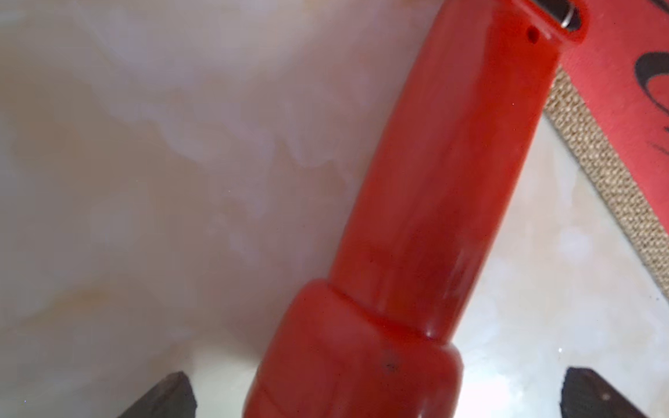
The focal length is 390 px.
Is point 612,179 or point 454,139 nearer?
point 454,139

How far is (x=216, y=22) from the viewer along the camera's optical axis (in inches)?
3.83

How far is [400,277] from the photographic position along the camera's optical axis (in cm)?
8.9

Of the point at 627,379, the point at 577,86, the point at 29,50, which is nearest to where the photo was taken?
the point at 29,50

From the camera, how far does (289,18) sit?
10.2 centimetres

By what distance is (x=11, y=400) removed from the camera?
97mm

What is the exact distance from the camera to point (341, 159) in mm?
110

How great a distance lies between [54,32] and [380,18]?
7.8cm

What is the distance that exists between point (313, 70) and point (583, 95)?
0.293ft

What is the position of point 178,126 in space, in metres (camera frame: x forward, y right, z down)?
(0.098, -0.037, -0.019)

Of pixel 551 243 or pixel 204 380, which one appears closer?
pixel 204 380

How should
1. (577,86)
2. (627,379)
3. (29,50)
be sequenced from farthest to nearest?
(627,379), (577,86), (29,50)

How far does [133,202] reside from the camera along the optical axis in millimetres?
98

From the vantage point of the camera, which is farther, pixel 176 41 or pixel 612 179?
pixel 612 179

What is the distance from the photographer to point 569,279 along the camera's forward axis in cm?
13.6

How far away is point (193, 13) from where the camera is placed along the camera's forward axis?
0.096 metres

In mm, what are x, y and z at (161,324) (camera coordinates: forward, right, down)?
(103, -41, 26)

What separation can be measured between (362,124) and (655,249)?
0.408ft

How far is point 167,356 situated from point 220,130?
0.054 meters

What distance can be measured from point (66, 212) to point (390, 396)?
0.081 m

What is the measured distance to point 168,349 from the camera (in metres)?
0.104

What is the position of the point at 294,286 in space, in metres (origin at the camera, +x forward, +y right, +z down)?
(0.111, -0.010, 0.019)

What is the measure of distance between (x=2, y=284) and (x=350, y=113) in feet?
0.286
